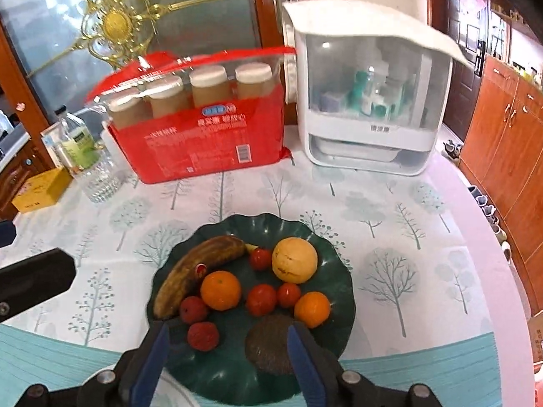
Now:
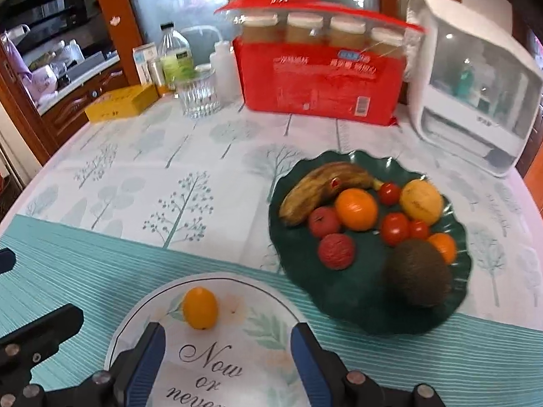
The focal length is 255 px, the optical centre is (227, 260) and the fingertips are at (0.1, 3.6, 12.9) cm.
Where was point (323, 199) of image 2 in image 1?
[189, 288]
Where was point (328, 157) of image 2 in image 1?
[202, 233]
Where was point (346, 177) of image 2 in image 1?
[212, 257]
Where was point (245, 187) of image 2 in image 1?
[137, 279]
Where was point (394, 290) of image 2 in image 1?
[255, 364]
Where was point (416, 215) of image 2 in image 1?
[285, 279]
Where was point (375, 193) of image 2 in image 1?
[248, 260]
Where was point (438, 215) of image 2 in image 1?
[312, 271]
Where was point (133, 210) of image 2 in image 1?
[60, 313]
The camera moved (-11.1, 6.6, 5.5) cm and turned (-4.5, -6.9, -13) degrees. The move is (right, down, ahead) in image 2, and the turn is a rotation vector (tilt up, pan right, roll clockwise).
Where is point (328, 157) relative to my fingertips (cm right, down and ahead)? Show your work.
In image 1: (202, 233)
Lens distortion: too large to triangulate
Estimated depth ≈ 28.6 cm
Right of the camera ≈ 12.8 cm
Down from the camera ≈ -13.0 cm
From the fingertips = (right, down, depth) − fingertips = (12.8, -13.0, 28.6) − (0.1, 3.6, 12.9) = (12.7, -16.6, 15.7) cm
If I closed now, would that point be between the fingertips? no
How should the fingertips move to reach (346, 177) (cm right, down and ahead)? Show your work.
In image 1: (212, 257)
Lens distortion: too large to triangulate
Estimated depth ≈ 25.2 cm
Right of the camera ≈ 13.3 cm
Down from the camera ≈ -9.2 cm
From the fingertips = (right, down, depth) − fingertips = (13.3, -9.2, 25.2) − (0.1, 3.6, 12.9) = (13.2, -12.8, 12.3) cm
If I closed now, would that point be between the fingertips? no
